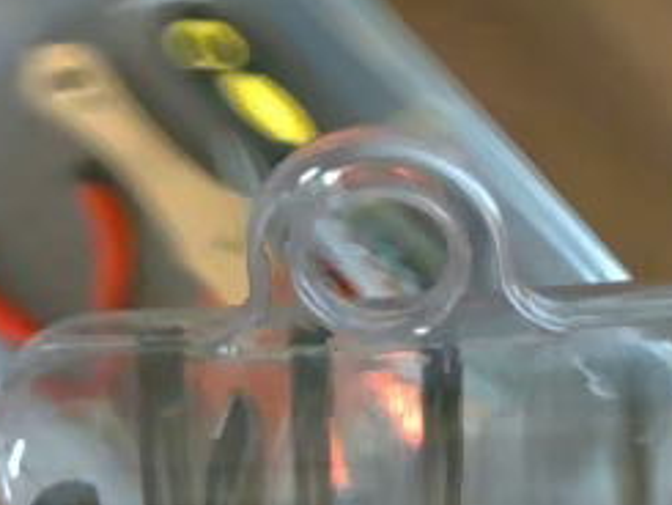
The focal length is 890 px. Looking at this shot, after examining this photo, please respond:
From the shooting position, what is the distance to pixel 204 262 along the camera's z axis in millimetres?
371

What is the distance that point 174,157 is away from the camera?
1.207 ft

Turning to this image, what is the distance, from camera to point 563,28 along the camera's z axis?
38.7 cm

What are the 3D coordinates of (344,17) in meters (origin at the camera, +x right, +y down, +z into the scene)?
(0.004, -0.101, 0.379)

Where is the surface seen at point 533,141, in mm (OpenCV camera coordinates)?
(87, -49, 384)

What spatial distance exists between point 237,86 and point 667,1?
19.9cm

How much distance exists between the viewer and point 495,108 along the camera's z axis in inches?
15.09

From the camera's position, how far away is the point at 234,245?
37.1 centimetres

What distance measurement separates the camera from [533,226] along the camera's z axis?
381mm

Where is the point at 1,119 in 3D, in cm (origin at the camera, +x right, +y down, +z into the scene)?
(-13.5, -5.4, 36.7)

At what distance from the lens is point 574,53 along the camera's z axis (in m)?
0.387

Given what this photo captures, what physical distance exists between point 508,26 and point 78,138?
0.190 m

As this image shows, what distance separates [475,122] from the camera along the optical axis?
37.8cm

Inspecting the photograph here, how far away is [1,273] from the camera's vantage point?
366 mm
